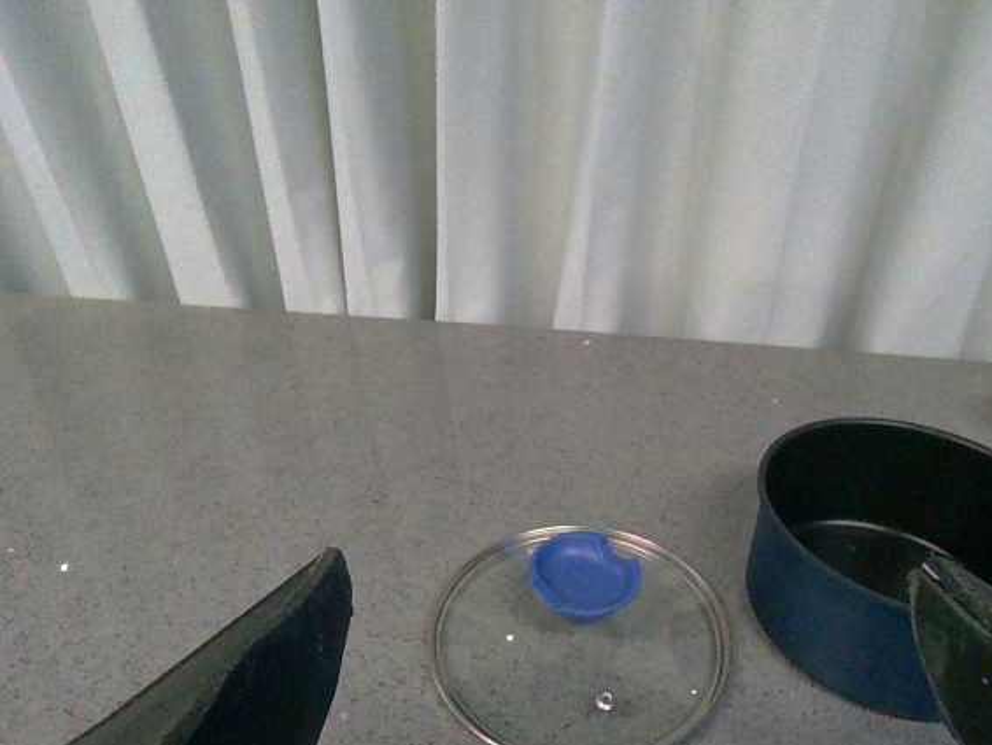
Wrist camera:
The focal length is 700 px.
sensor-to-lid at (582,649) distance (millimetres) = 392
